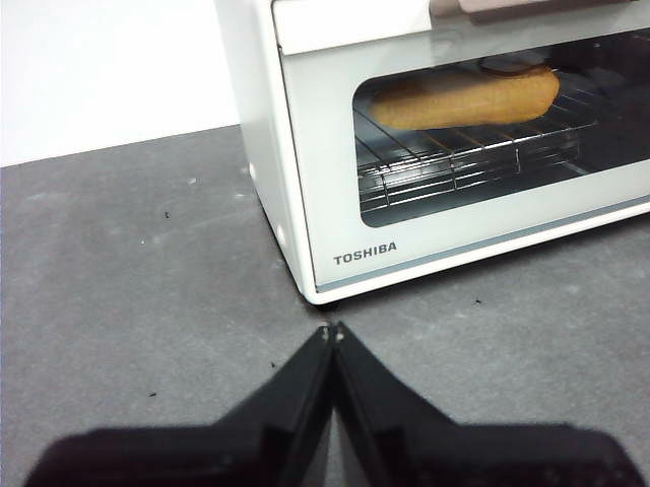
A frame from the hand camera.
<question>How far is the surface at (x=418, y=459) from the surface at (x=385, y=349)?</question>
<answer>23.7 cm.</answer>
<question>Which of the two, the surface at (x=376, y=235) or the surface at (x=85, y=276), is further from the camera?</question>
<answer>The surface at (x=85, y=276).</answer>
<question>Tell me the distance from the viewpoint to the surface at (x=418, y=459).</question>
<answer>5.2 cm.</answer>
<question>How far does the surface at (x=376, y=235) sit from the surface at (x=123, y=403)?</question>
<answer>17.7 cm.</answer>
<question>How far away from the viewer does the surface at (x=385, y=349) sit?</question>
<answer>28.4 cm.</answer>
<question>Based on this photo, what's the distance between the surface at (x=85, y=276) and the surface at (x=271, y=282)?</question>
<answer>16.1 cm.</answer>
